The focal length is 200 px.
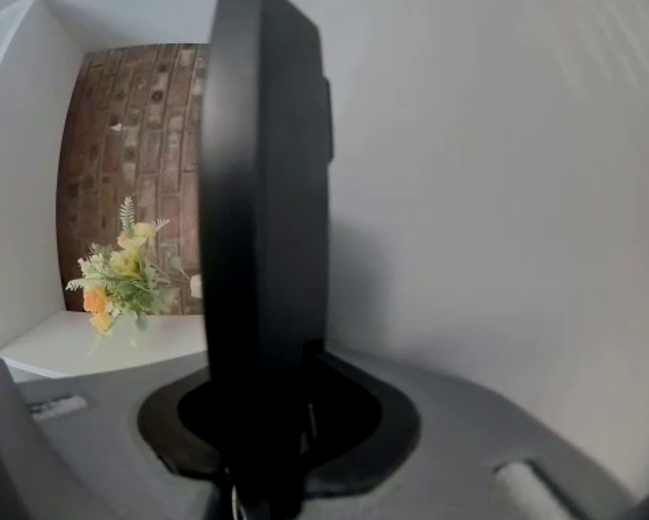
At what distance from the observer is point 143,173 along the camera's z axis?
36.2 centimetres

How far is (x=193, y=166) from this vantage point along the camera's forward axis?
0.419 metres

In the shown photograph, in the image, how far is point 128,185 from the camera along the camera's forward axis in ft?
1.145

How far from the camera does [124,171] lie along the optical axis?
33.6cm

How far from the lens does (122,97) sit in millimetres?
281

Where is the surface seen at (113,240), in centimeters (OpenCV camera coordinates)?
(-52.9, -3.6, 35.3)

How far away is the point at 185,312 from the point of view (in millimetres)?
469

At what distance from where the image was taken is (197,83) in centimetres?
36.8

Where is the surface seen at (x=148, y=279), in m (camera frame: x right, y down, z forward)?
(-0.251, 0.034, 0.232)

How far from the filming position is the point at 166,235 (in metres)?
0.418

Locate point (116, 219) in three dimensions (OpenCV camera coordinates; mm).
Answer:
(-518, -93, 348)

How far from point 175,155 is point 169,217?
0.165 meters

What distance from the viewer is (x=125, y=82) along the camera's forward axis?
0.889ft

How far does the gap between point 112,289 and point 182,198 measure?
1.040 ft

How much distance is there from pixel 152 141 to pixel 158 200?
0.524ft

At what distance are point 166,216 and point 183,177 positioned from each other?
0.112 metres

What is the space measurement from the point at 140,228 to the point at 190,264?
0.196m
